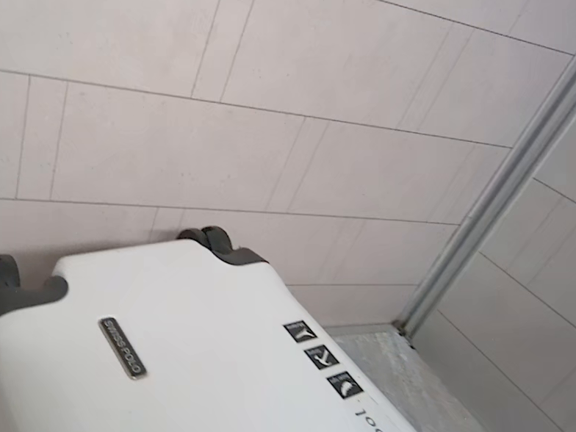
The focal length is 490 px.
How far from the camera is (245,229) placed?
0.67 m

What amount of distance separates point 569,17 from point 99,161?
2.068 ft

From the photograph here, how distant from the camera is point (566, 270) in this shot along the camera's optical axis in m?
0.85

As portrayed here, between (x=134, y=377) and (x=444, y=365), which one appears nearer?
(x=134, y=377)

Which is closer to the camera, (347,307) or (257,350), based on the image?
(257,350)

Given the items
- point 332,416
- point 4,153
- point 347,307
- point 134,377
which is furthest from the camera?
point 347,307

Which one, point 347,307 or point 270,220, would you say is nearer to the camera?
point 270,220

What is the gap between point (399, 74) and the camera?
26.39 inches

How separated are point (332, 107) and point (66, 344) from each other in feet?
1.39

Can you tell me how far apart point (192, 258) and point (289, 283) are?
12.40 inches

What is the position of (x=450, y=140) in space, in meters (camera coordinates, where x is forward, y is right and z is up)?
(0.786, 0.209, 0.095)

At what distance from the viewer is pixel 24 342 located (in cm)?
32.4

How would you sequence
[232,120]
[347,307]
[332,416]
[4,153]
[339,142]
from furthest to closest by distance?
[347,307]
[339,142]
[232,120]
[4,153]
[332,416]

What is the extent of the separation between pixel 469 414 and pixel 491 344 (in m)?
0.14

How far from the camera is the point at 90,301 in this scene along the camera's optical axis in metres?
0.38

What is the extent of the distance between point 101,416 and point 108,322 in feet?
0.27

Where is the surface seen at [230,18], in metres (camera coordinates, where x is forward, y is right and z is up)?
(0.507, -0.062, 0.185)

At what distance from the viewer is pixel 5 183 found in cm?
45.7

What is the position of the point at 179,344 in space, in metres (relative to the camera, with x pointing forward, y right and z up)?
(0.383, -0.087, -0.096)

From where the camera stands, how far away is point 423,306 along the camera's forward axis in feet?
3.17

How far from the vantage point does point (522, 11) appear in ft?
2.36

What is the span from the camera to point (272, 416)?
36.4 cm

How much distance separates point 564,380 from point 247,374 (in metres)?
0.63
